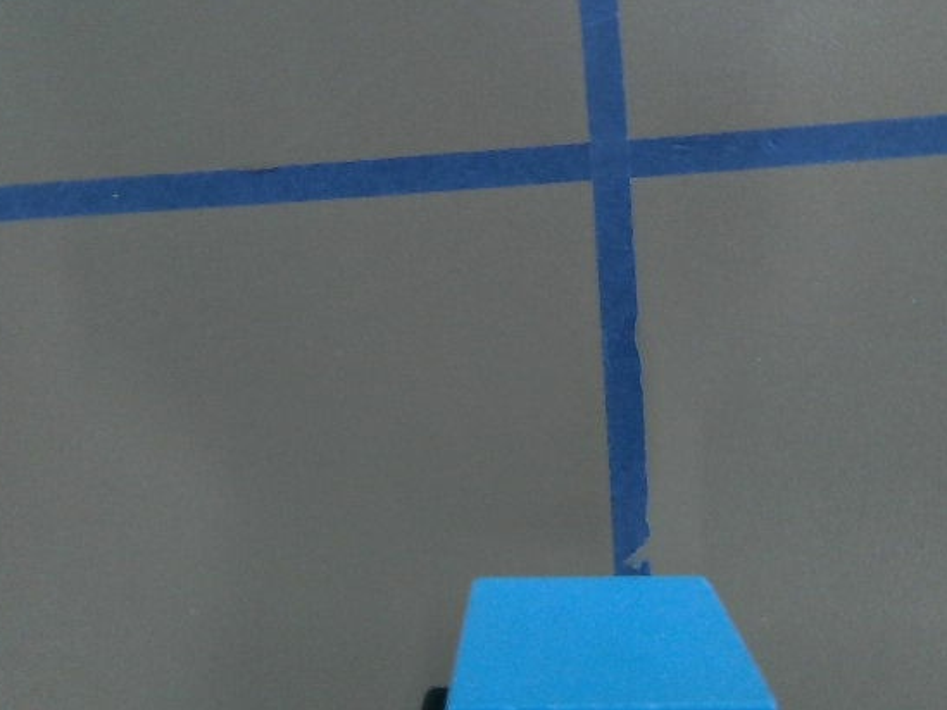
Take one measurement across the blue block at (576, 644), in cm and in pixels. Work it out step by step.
Real span ≈ 4.7 cm
Opposite edges: (461, 644), (742, 644)
Span in the image = 742 − 461 = 281 px
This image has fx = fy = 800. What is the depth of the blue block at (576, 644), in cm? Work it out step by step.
Distance from the camera = focal length × real span ÷ span in the image = 800 × 4.7 ÷ 281 = 13.4 cm
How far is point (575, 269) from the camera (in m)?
0.210
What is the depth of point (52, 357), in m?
0.223
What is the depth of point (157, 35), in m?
0.218
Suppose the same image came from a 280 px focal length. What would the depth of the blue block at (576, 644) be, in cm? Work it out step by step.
Distance from the camera = focal length × real span ÷ span in the image = 280 × 4.7 ÷ 281 = 4.7 cm
